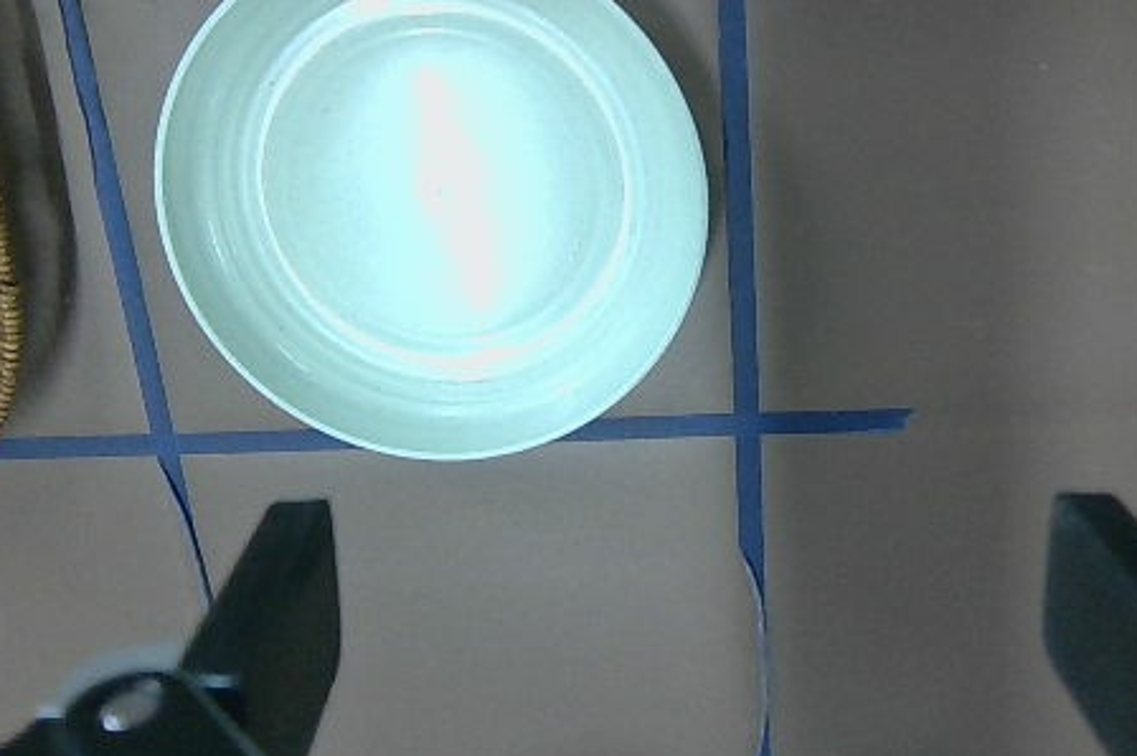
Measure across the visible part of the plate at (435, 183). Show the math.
Physical size ≈ 19.7 cm
Edge pixels: (156, 191), (706, 191)
Size in the image = 706 - 156 = 550 px
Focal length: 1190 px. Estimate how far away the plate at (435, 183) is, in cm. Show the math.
Depth = focal length × physical size / size in the image = 1190 × 19.7 / 550 = 42.6 cm
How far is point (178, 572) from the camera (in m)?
0.507
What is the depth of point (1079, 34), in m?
0.407
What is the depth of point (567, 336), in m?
0.444
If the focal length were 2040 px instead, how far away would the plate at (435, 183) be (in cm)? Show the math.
Depth = focal length × physical size / size in the image = 2040 × 19.7 / 550 = 73.1 cm
